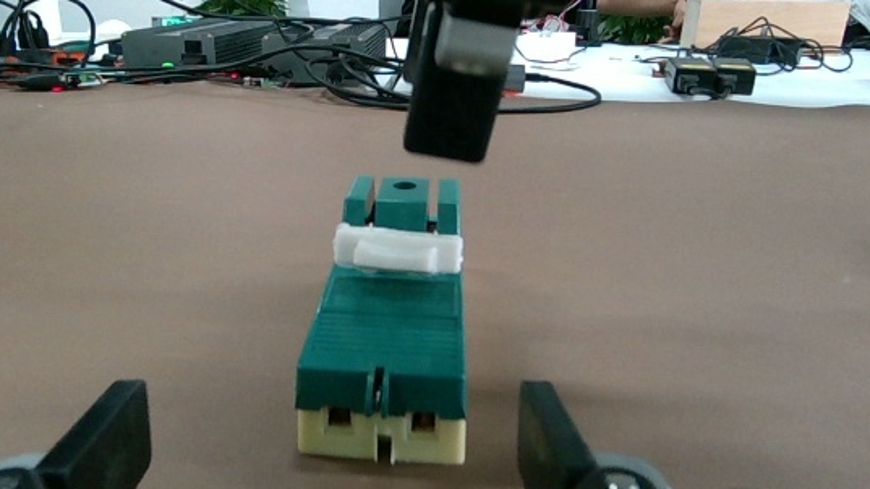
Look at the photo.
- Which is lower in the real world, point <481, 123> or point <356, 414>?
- Point <356, 414>
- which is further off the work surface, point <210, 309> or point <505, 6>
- Point <505, 6>
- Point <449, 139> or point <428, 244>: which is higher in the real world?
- Point <449, 139>
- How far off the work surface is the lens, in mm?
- 123 millimeters
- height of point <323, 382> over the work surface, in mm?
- 25 millimeters
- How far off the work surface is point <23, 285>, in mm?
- 0 millimeters
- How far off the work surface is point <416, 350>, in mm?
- 29 millimeters
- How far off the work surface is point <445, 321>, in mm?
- 30 millimeters
